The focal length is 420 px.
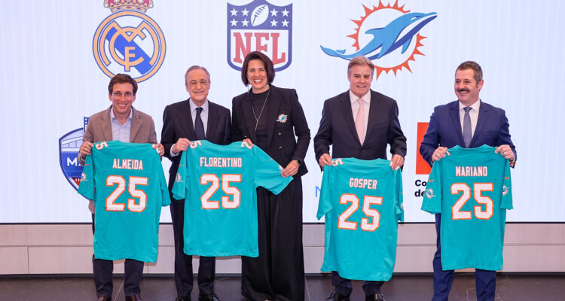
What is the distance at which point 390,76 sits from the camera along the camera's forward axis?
401cm

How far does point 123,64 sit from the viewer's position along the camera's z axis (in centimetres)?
392

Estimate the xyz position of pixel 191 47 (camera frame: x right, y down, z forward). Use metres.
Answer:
(-0.85, -0.97, 3.95)

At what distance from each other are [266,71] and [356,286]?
7.05 feet

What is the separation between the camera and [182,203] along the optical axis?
3238mm

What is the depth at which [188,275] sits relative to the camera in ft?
10.9

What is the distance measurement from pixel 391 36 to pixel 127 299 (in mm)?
3240

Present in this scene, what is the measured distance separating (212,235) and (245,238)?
9.9 inches

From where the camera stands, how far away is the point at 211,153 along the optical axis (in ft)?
10.3

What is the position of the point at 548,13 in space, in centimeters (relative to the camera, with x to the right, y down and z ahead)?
(254, -131, 400)

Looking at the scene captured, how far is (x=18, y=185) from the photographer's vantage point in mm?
4012

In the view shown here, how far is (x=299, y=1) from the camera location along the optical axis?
3914 millimetres

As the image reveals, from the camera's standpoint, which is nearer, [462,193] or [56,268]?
[462,193]

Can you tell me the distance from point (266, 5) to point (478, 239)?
8.78 ft

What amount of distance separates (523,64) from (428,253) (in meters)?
2.05

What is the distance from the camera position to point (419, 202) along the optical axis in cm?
412

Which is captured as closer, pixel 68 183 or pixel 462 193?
pixel 462 193

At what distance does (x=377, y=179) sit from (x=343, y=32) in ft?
5.24

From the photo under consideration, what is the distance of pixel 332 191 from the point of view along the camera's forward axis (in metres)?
3.13

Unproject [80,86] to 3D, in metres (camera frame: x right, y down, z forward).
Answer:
(-1.90, -0.60, 3.95)

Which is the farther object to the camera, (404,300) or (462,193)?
(404,300)
